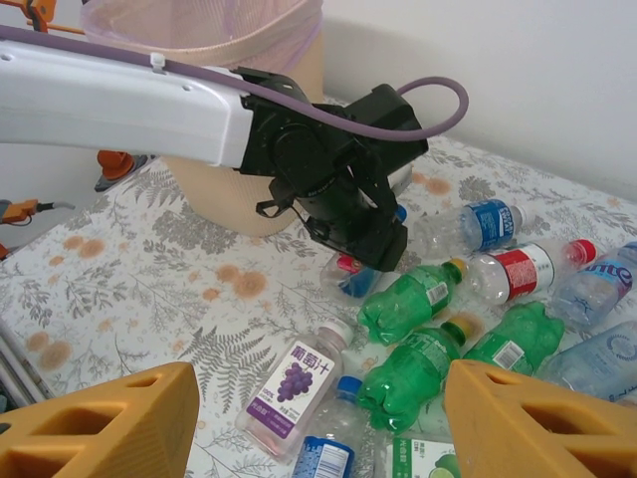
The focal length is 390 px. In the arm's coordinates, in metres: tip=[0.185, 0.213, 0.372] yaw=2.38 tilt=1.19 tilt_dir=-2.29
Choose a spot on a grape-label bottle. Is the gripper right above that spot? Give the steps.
Grape-label bottle: pixel (277, 413)
Going straight down, the gripper lands: below the picture
Error right in the picture ≈ -0.076 m
Error up in the picture ≈ 0.094 m
Picture right, in the arm's axes = (cos(yaw), sin(yaw)) = (cos(2.38), sin(2.38)) = (-0.724, 0.690)
Picture up, in the arm's axes = (-sin(yaw), cos(yaw)) = (-0.690, -0.724)
Move = error right × picture right + error up × picture up = -0.076 × (-0.724, 0.690) + 0.094 × (-0.690, -0.724) = (-0.010, -0.120) m
New position = tip + move = (0.185, 0.213) + (-0.010, -0.120) = (0.175, 0.093) m
Length of the move = √((-0.010)² + (-0.120)²) = 0.120 m
Lined up (within 0.02 m)? 0.120 ≥ 0.02, so no
